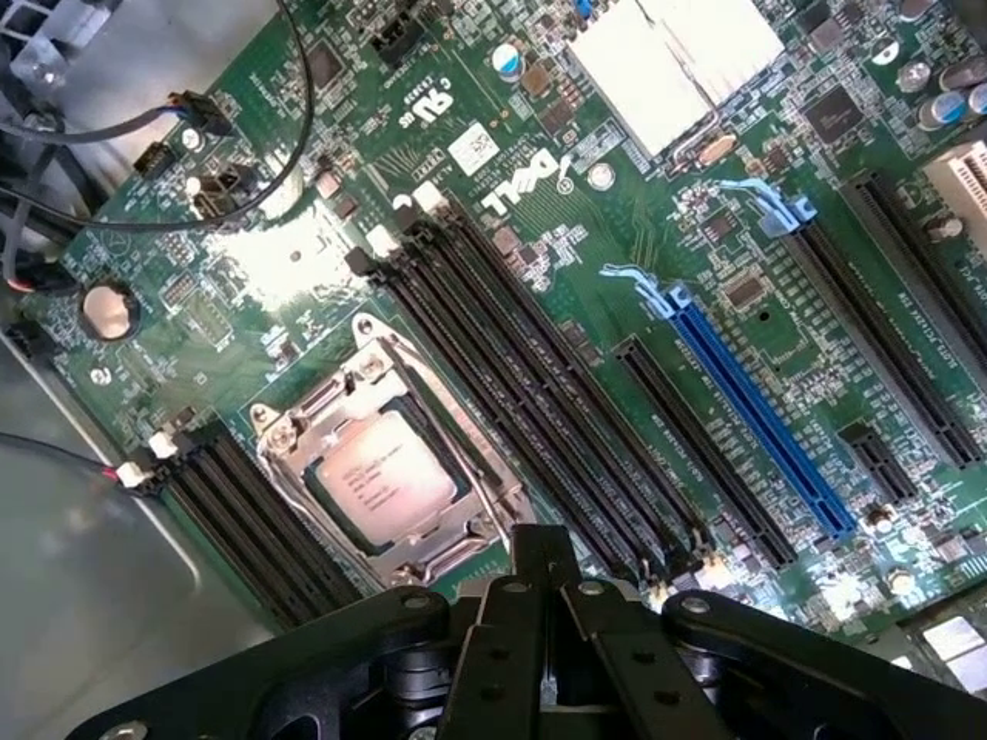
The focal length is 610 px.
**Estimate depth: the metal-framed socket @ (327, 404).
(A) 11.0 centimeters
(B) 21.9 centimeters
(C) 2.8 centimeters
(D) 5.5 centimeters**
B

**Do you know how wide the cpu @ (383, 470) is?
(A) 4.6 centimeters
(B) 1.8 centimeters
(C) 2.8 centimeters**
A

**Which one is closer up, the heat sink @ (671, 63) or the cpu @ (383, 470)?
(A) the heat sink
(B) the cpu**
A

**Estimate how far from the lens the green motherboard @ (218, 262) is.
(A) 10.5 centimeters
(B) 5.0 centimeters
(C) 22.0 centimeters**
C

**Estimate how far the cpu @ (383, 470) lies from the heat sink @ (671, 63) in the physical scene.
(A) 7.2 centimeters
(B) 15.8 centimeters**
B

